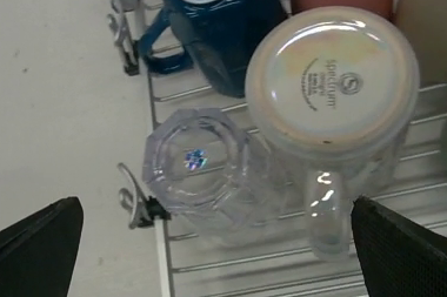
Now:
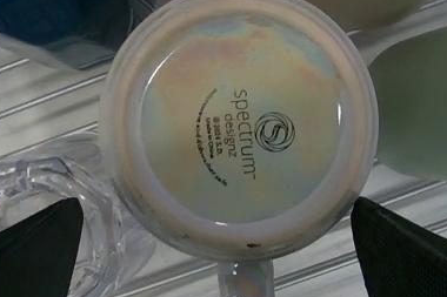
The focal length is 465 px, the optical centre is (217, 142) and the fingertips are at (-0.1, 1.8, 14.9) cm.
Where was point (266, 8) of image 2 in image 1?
[353, 16]
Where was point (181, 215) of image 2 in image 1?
[285, 121]
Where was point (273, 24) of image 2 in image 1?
[357, 25]
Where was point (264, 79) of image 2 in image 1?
[347, 54]
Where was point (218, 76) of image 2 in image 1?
[319, 51]
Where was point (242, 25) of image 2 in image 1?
[338, 24]
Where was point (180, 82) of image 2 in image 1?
[296, 53]
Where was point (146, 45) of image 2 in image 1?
[279, 33]
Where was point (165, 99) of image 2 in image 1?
[286, 61]
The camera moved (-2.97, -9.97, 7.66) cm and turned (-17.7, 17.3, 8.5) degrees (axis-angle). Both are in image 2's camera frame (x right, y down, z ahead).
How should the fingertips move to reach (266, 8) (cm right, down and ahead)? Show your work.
In image 1: (353, 16)
Lens distortion: small
With the camera's turn undone = (353, 16) rotated by (17.7, -17.3, -8.5) degrees = (184, -161)
Parallax in y = -161 - 8 = -169 px
Pixels from centre = -161 - 142 = -303 px
Depth = (focal length * move down - pixels from centre * move ahead) / parallax = (465 * (-9.97) - (-303) * 7.66) / (-169) = (-4636.05 - (-2320.98)) / (-169) = -2315.07 / (-169) = 13.7 cm
Right of the camera = (x - centre x) * depth / focal length = (266 - 217) * 13.7 / 465 = 1.4 cm
Down from the camera = (y - centre y) * depth / focal length = (8 - 142) * 13.7 / 465 = -3.9 cm
Offset = (right, down, depth) - fingertips = (1.4, -3.9, 13.7) - (-0.1, 1.8, 14.9) = (1.5, -5.7, -1.2) cm
Would closing now pinch that exact spot? no
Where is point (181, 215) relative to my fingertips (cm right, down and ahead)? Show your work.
In image 1: (285, 121)
Lens distortion: small
With the camera's turn undone = (285, 121) rotated by (17.7, -17.3, -8.5) degrees = (127, -31)
Parallax in y = -31 - 215 = -246 px
Pixels from centre = -31 - 142 = -173 px
Depth = (focal length * move down - pixels from centre * move ahead) / parallax = (465 * (-9.97) - (-173) * 7.66) / (-246) = (-4636.05 - (-1325.18)) / (-246) = -3310.87 / (-246) = 13.5 cm
Right of the camera = (x - centre x) * depth / focal length = (181 - 217) * 13.5 / 465 = -1.0 cm
Down from the camera = (y - centre y) * depth / focal length = (215 - 142) * 13.5 / 465 = 2.1 cm
Offset = (right, down, depth) - fingertips = (-1.0, 2.1, 13.5) - (-0.1, 1.8, 14.9) = (-0.9, 0.3, -1.4) cm
Would closing now pinch that exact spot? yes
